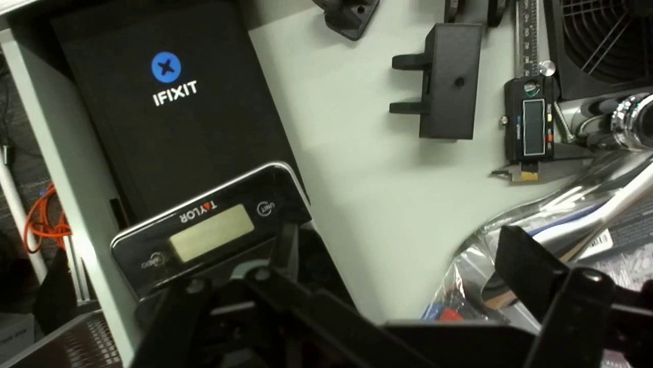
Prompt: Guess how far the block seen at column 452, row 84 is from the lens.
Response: 252 millimeters.

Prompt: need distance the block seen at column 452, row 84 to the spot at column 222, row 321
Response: 213 millimeters.

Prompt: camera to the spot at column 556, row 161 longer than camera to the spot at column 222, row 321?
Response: Yes.

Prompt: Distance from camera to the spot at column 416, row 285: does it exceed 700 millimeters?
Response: No.

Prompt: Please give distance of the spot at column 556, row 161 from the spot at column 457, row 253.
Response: 101 millimeters.

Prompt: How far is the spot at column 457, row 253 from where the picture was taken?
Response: 290 millimeters.

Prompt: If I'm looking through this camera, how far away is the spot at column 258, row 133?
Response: 283 millimeters.

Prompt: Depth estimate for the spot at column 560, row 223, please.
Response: 257 millimeters.

